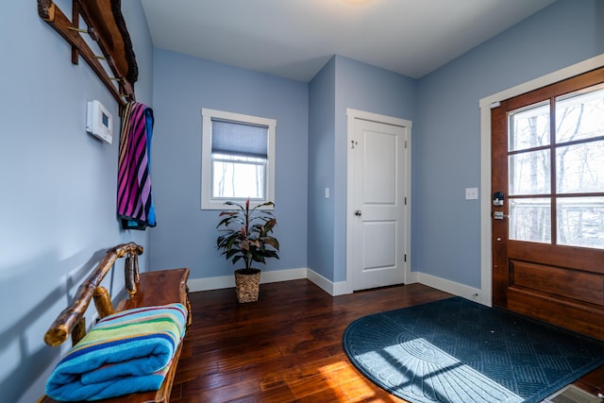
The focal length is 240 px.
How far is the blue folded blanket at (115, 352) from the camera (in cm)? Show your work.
Edge pixels: (46, 395), (186, 309)
Physical size ≈ 45.9 cm
Size in pixels = sqrt((186 - 46)^2 + (395 - 309)^2) = 164 px
Distance from the camera = focal length * physical size / size in pixels = 240 * 45.9 / 164 = 67.2 cm
